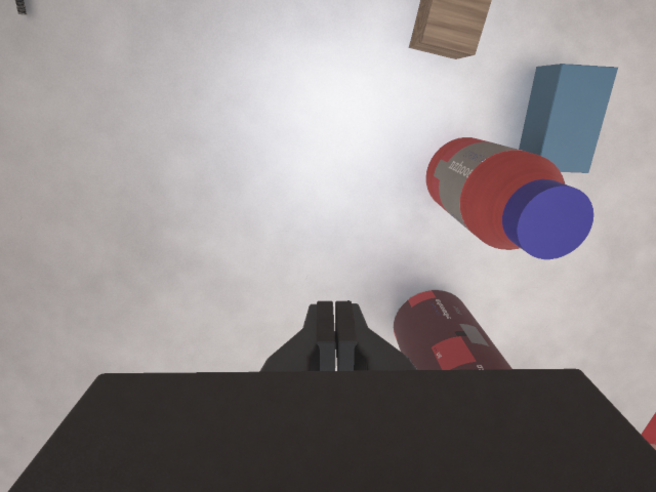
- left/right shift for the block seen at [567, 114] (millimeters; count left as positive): -127
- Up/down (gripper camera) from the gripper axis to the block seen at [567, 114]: up
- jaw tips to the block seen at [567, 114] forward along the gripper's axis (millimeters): 88
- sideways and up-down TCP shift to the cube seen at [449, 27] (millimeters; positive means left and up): (-58, 111)
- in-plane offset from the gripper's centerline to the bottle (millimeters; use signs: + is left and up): (-73, 41)
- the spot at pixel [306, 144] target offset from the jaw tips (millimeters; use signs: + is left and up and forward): (13, 53, 109)
